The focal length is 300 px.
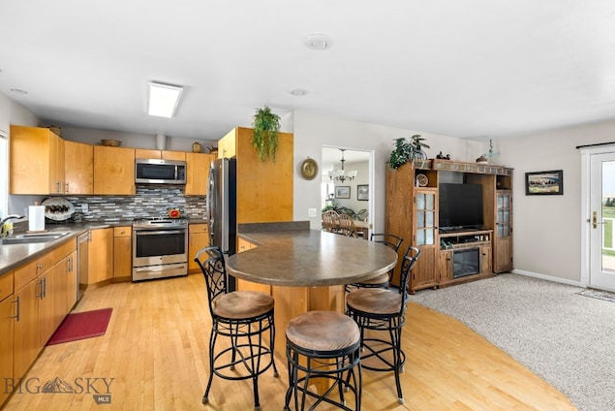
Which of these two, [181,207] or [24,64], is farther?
[181,207]

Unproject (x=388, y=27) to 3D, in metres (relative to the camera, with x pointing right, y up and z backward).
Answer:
(0.53, 1.16, -1.97)

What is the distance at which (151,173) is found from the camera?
4894mm

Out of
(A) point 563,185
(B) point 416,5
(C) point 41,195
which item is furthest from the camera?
(A) point 563,185

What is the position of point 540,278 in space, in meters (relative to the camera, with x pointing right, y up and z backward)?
(3.86, -1.21, -4.99)

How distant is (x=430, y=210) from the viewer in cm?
439

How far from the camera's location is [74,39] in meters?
2.11

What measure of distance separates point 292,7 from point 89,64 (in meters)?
1.86

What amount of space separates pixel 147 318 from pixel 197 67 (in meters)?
2.60

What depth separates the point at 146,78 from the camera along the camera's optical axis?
2.76 meters

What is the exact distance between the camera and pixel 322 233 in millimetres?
3325

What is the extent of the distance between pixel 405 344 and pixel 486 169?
11.5ft

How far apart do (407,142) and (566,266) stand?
3162mm

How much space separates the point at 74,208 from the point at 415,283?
5.28 metres

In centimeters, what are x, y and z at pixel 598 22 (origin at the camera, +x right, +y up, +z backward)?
(183, 115, -190)

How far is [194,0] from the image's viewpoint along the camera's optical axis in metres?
1.71

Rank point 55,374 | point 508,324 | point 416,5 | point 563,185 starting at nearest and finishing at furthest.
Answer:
point 416,5 < point 55,374 < point 508,324 < point 563,185

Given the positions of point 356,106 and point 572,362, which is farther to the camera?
point 356,106

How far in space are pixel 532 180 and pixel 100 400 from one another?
628cm

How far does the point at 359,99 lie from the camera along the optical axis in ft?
11.0

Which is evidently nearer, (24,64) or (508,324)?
(24,64)

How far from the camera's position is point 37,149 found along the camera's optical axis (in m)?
3.58

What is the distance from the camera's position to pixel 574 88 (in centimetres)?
305
